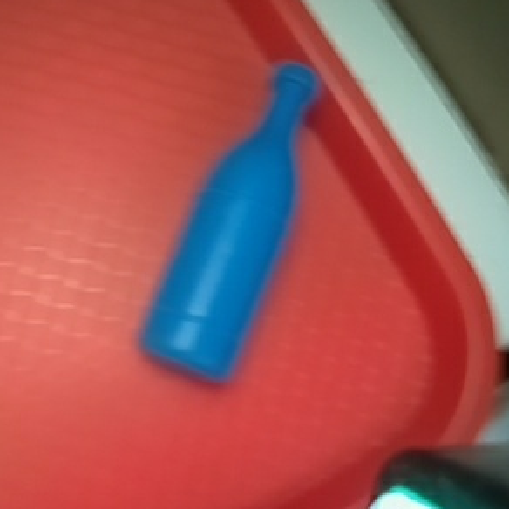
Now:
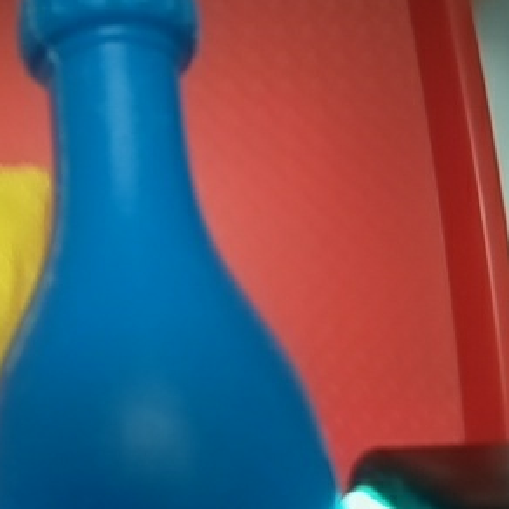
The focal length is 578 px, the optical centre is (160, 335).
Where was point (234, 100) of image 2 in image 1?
[45, 86]
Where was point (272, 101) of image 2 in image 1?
[83, 71]
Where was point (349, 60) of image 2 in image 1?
out of view
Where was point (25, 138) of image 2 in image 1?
out of view
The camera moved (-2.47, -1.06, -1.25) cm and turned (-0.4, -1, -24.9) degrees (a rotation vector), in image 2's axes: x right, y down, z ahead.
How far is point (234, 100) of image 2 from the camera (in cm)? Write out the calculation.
In image 1: (45, 86)
Lens distortion: small
With the camera's turn undone = (45, 86) rotated by (0.4, 1, 24.9) degrees = (171, 59)
Shift in x = 171 - 234 = -63 px
Pixels from centre = 171 - 160 = 11 px
Depth = (focal length × move right - pixels from centre × move ahead) / shift = (578 × (-2.47) - 11 × (-1.25)) / (-63) = (-1427.66 - (-13.75)) / (-63) = -1413.91 / (-63) = 22.4 cm
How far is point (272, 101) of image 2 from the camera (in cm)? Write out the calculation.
In image 1: (83, 71)
Lens distortion: too large to triangulate
Depth by eye ≈ 22.6 cm
